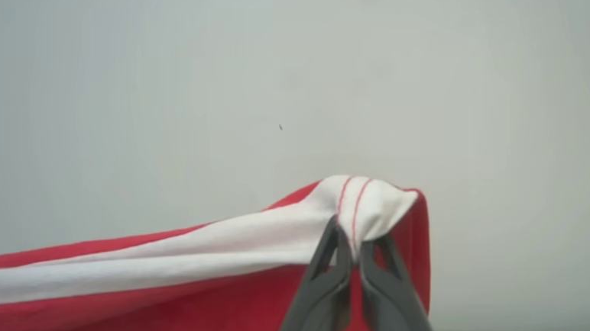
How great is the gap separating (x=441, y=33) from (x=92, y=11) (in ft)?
1.356

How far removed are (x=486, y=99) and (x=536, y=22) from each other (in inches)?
3.43

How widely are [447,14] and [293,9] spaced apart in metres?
0.167

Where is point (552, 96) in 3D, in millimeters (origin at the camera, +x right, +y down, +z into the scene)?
(269, -77, 363)

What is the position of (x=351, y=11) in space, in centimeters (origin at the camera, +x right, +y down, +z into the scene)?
(6.2, -16.5, 42.1)

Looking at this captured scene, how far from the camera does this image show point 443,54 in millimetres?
394

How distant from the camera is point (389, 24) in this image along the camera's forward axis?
40.9 centimetres

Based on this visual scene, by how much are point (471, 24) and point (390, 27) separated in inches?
3.31

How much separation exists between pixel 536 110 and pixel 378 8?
20.1 cm

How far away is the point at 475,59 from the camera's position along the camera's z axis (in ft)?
1.258

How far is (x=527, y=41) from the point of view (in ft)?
1.195

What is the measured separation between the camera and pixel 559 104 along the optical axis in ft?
1.187

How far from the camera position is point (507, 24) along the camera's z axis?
368 mm

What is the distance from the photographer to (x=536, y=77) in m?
0.366

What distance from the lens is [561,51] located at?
0.354 meters

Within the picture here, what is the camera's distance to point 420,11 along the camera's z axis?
0.395 m

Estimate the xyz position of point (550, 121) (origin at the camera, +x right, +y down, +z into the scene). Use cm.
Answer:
(27.3, -5.1, 36.8)
